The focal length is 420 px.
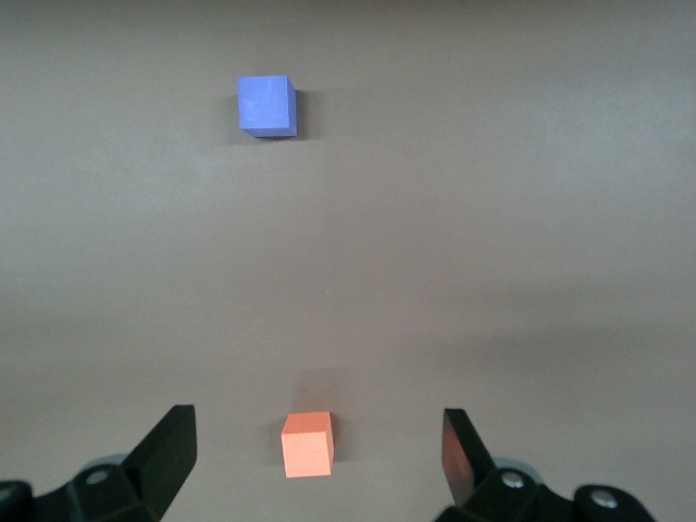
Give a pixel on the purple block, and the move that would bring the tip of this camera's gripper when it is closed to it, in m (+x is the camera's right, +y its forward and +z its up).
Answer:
(266, 106), offset (-0.088, 0.330, 0.244)

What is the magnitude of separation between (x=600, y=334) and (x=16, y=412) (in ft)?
2.805

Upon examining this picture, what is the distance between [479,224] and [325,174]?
217 millimetres

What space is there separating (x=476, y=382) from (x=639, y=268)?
272mm

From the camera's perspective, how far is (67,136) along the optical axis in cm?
56.4

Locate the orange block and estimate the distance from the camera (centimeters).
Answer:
[307, 444], 55.1 centimeters

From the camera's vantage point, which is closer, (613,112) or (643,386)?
(613,112)

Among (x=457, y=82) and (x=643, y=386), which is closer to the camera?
(x=457, y=82)

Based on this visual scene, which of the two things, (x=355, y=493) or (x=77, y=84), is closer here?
(x=77, y=84)

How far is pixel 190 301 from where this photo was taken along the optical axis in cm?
59.2

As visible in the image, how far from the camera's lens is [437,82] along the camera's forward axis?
54.4 cm

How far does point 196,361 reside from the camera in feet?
1.981

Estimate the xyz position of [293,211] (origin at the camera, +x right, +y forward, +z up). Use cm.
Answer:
(-7.8, 57.2, 6.9)

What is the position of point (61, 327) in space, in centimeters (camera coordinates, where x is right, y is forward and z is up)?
(-41.7, 60.1, -9.4)

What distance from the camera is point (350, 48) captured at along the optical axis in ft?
1.777

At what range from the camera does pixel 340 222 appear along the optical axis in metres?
0.572

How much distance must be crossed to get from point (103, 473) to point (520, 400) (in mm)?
595

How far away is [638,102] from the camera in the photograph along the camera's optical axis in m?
0.542

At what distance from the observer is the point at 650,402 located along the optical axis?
0.595 m
